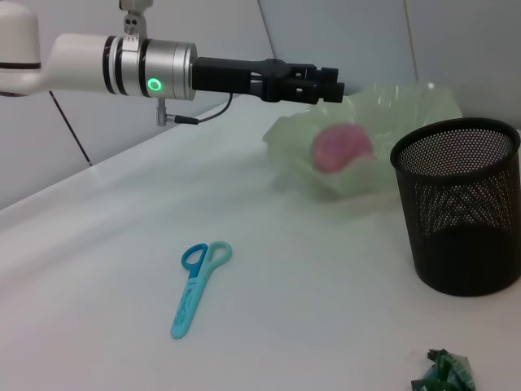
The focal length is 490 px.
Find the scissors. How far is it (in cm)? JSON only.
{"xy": [199, 270], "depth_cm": 47.3}
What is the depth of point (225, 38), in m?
0.910
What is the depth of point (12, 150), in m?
0.799
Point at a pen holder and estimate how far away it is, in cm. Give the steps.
Position in the image: (457, 166)
Edges: (455, 120), (457, 295)
Span in pixels = √((457 - 455)² + (295 - 120)²) = 175 px
True span ≈ 12.8 cm
Distance from the camera = focal length · true span / span in pixels = 490 · 12.8 / 175 = 35.8 cm
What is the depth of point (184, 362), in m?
0.385
